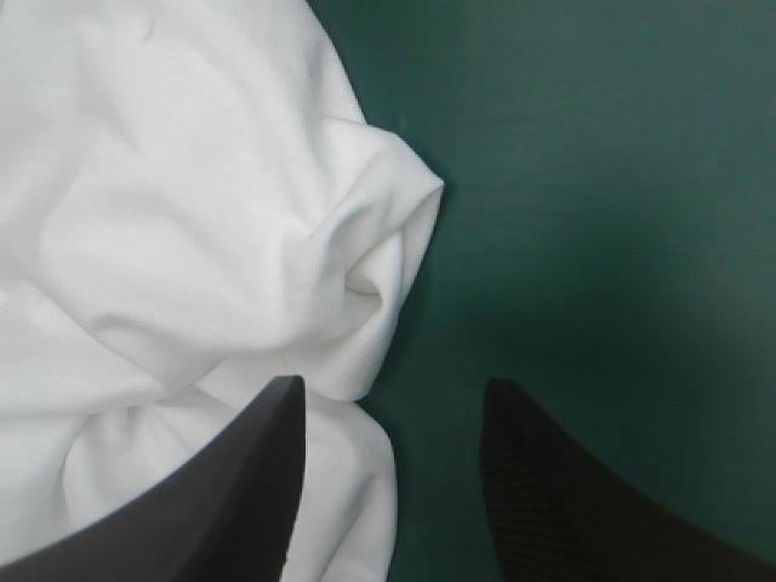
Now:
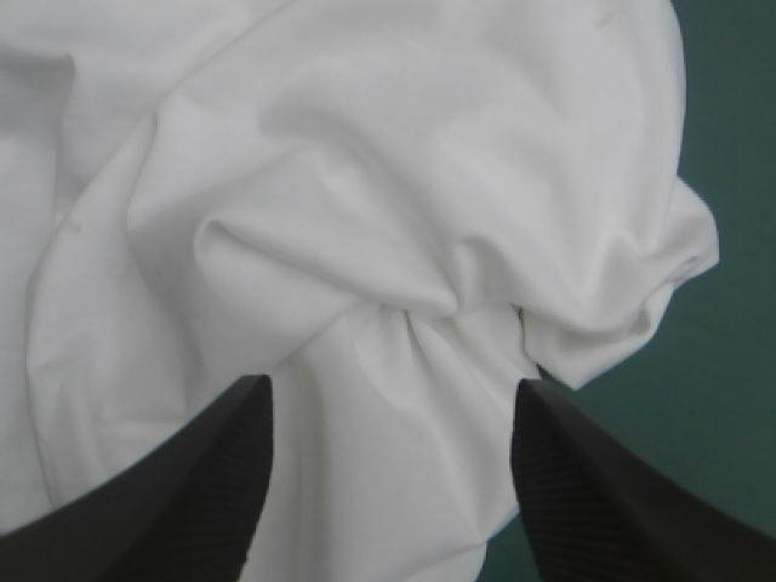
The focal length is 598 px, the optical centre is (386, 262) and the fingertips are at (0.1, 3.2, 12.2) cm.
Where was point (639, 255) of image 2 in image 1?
[307, 234]
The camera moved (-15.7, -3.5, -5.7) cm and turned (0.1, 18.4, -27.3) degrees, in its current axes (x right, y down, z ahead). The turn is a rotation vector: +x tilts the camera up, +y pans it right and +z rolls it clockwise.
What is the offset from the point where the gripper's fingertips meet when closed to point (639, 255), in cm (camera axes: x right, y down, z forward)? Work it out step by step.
Same point in image 1: (307, 234)
Lens distortion: small
Corrected for the turn = (307, 234) rotated by (-0.1, -18.4, 27.3) degrees = (128, 148)
Parallax in x = 128 − 639 = -511 px
Pixels from centre = 128 − 386 = -258 px
Depth = (focal length × move right − pixels from centre × move ahead) ÷ parallax = (598 × (-15.7) − (-258) × (-5.7)) ÷ (-511) = (-9388.6 − 1470.6) ÷ (-511) = -10859.2 ÷ (-511) = 21.3 cm
Right of the camera = (x − centre x) × depth ÷ focal length = (639 − 386) × 21.3 ÷ 598 = 9.0 cm
Down from the camera = (y − centre y) × depth ÷ focal length = (255 − 262) × 21.3 ÷ 598 = -0.2 cm
From the fingertips = (right, down, depth) − fingertips = (9.0, -0.2, 21.3) − (0.1, 3.2, 12.2) = (8.9, -3.4, 9.1) cm
Between the fingers? no
